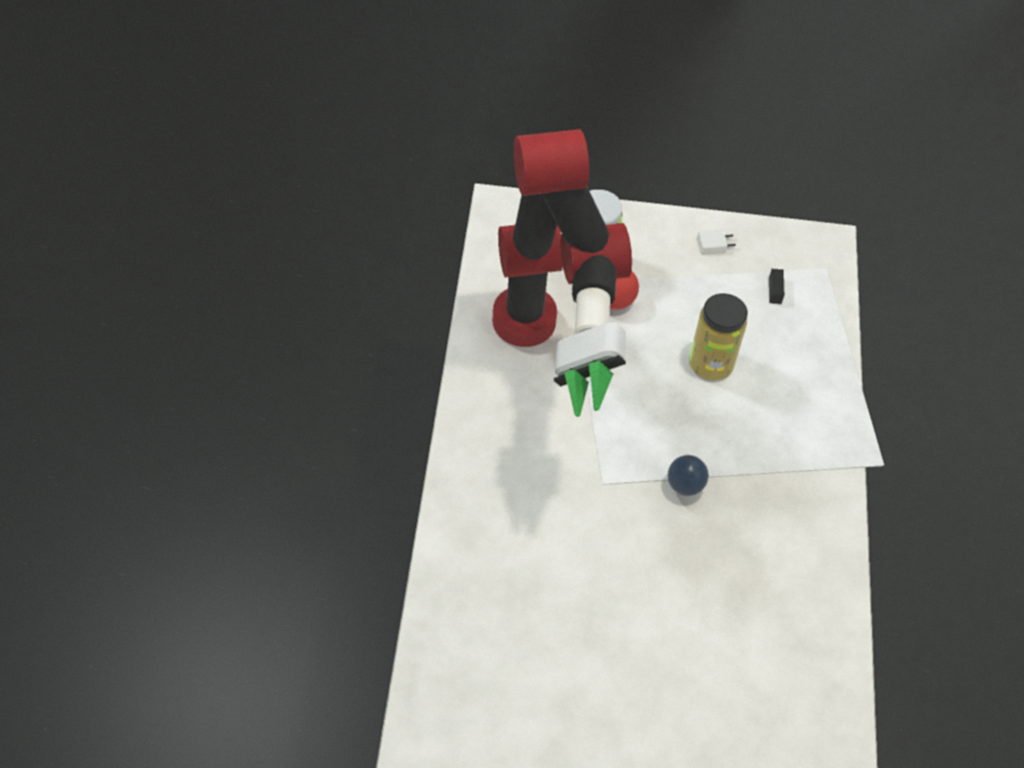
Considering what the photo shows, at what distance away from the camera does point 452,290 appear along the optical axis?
296.4 cm

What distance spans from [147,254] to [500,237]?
127.2 cm

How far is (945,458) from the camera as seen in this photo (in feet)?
9.115

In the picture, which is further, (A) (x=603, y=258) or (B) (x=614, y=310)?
(B) (x=614, y=310)

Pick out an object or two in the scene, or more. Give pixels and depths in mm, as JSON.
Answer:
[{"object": "jar", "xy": [718, 336], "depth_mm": 1968}, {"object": "ball", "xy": [688, 475], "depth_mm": 1905}]

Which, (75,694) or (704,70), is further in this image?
(704,70)

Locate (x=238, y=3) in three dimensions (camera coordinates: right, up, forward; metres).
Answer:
(-0.668, 0.929, 3.440)

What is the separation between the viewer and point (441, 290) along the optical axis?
2.962m

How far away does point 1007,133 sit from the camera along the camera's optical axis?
10.827ft

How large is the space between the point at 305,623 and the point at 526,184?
112.5cm

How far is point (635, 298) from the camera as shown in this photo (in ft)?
6.901

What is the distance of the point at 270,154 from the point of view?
3161mm

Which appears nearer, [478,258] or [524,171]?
[524,171]

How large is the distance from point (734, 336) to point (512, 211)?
0.457 meters

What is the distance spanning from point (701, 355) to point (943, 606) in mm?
898

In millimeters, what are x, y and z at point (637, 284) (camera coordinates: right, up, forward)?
(187, 148, 2096)

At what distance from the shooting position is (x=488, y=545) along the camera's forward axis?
74.54 inches

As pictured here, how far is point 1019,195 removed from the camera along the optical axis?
3.189m
